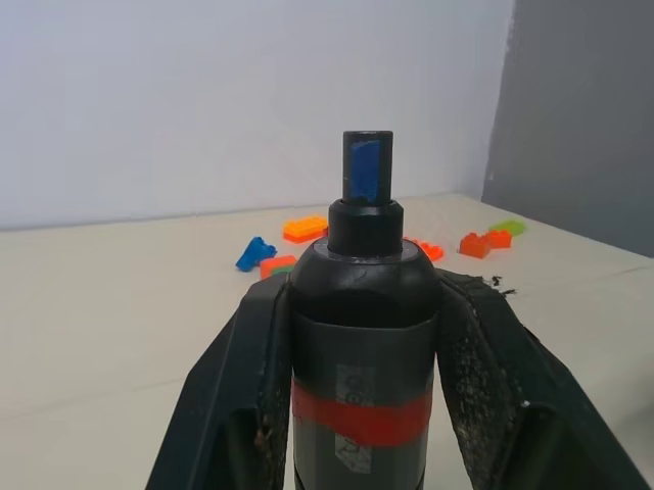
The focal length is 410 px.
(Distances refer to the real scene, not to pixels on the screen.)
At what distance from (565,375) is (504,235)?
0.514 meters

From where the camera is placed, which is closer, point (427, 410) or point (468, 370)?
point (468, 370)

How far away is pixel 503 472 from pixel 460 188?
83.4 centimetres

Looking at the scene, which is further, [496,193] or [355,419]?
[496,193]

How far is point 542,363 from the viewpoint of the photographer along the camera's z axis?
0.207 feet

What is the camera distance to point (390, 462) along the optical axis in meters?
0.087

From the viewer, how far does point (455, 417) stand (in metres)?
0.080

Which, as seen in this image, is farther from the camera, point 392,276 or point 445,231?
point 445,231

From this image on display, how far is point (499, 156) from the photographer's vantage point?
0.815m

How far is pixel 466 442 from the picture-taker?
74mm

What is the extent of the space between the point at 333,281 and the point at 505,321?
0.032 meters

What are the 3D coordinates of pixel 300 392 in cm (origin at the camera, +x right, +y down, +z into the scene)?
(-0.6, 3.3, 9.1)

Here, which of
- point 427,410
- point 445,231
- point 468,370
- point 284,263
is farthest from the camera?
point 445,231

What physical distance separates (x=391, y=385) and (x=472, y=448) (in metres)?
0.018

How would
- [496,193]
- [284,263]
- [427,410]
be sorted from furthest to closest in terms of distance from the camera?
1. [496,193]
2. [284,263]
3. [427,410]

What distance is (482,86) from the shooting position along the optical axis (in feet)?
2.555

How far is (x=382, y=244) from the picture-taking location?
0.274 feet

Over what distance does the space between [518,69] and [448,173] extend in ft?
0.749

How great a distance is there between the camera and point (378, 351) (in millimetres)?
80

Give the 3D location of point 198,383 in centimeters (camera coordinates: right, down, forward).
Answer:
(-2.1, 2.2, 6.5)

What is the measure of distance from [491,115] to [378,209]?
2.742ft

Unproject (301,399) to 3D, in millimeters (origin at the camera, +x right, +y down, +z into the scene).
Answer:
(-6, 35, 91)

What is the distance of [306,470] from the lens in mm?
95
